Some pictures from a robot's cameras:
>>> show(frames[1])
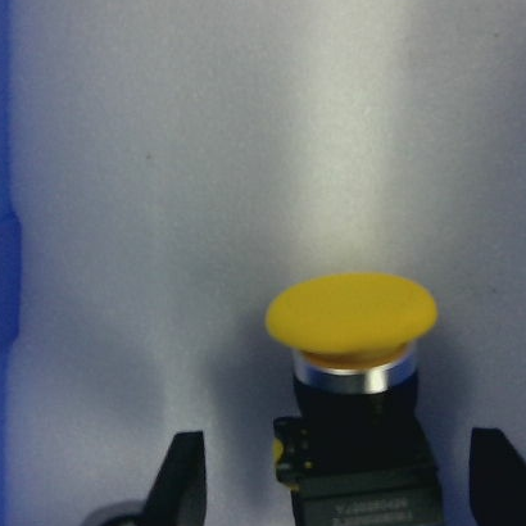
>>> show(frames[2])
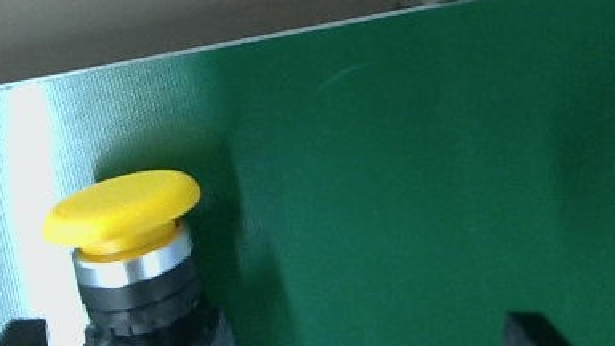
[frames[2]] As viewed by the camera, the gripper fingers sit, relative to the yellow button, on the right.
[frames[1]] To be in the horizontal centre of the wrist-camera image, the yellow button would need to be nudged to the left.
